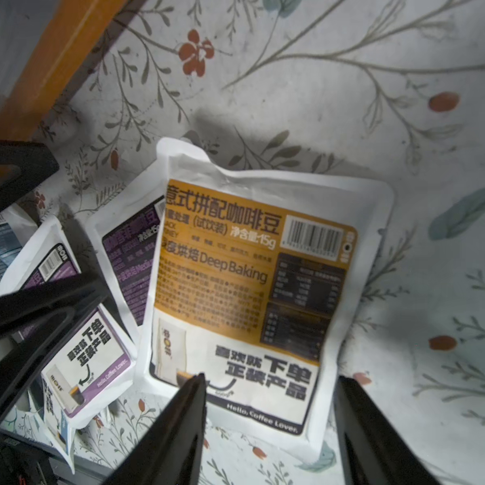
Q1. you're the gripper. is the yellow-orange pouch located at (254, 285) less than 2 inches from your fingertips? Return a boolean.
A1. true

